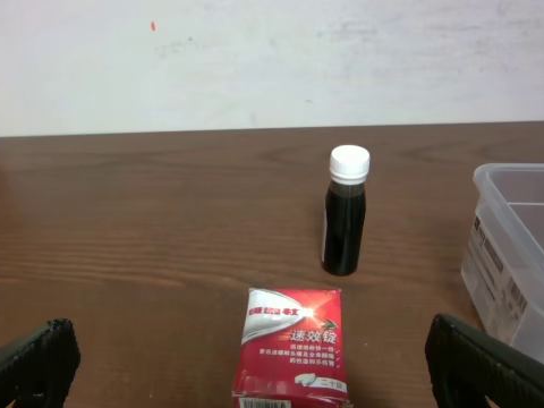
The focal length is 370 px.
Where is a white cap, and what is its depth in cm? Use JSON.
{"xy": [349, 156], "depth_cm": 28.1}
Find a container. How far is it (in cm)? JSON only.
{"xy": [533, 256], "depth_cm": 19.8}
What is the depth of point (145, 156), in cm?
56.4
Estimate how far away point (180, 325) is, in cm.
29.9
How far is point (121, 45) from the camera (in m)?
0.558
